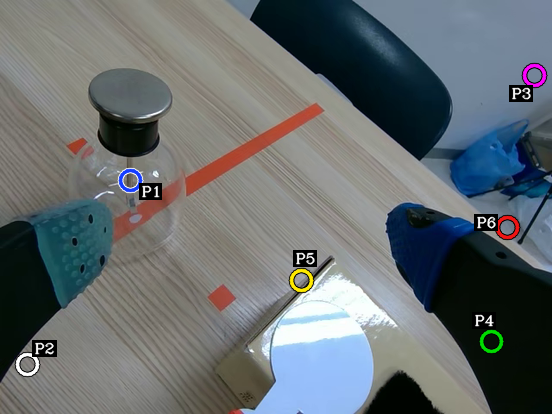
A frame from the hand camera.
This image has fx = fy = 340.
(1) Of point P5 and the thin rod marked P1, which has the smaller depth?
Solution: the thin rod marked P1
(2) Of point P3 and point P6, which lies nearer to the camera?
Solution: point P3
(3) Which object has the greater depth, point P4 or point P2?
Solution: point P2
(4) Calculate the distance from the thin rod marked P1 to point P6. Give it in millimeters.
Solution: around 1961 mm
